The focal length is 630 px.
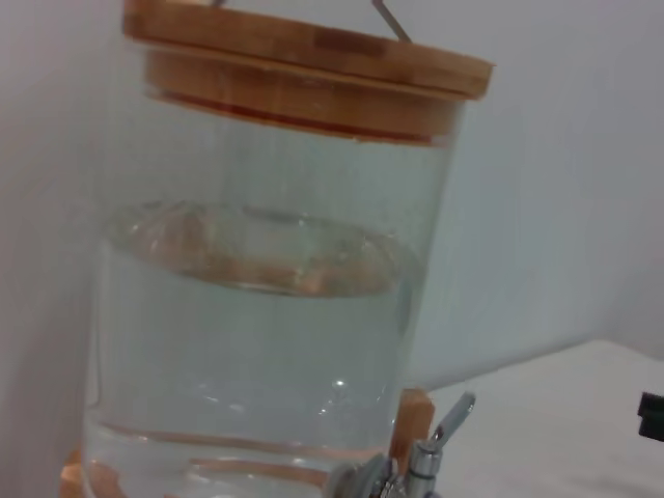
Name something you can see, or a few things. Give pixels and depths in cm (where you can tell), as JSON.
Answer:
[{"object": "jar", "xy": [249, 343]}, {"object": "faucet", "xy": [422, 461]}, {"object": "wooden lid", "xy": [301, 63], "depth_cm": 19.8}]

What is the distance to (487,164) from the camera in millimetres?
588

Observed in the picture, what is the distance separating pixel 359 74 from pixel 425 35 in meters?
0.319

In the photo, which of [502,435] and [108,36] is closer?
[108,36]

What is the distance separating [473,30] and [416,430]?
0.336 m

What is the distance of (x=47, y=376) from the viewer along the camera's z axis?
0.349m

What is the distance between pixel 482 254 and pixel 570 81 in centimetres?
18.8

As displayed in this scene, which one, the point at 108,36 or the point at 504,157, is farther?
the point at 504,157

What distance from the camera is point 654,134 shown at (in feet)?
2.476

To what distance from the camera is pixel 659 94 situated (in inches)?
28.88

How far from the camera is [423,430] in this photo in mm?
346

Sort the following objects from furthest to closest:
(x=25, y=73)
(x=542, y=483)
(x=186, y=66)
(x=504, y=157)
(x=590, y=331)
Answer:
(x=590, y=331) > (x=504, y=157) > (x=542, y=483) > (x=25, y=73) > (x=186, y=66)

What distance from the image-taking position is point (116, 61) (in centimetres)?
30.8

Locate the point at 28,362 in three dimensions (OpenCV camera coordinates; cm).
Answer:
(-15.8, 5.9, 34.1)

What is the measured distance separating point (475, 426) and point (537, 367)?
184 mm

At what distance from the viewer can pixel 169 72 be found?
0.723ft

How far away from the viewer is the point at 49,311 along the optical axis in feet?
1.100

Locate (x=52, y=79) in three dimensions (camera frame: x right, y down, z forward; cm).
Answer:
(-12.8, -8.1, 30.0)
